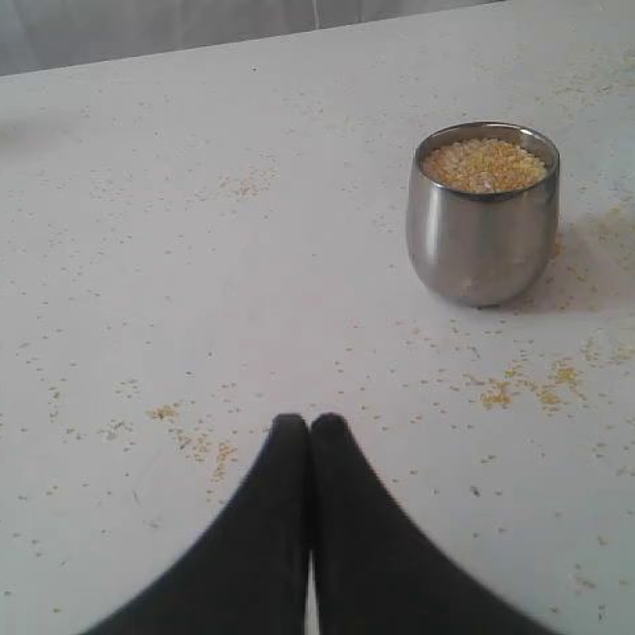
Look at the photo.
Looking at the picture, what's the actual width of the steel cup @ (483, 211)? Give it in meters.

0.070 m

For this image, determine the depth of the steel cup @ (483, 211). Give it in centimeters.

29.0 cm

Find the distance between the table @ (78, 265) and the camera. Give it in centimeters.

41.3 cm

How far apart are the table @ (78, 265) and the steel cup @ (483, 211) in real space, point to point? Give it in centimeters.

25.4 cm

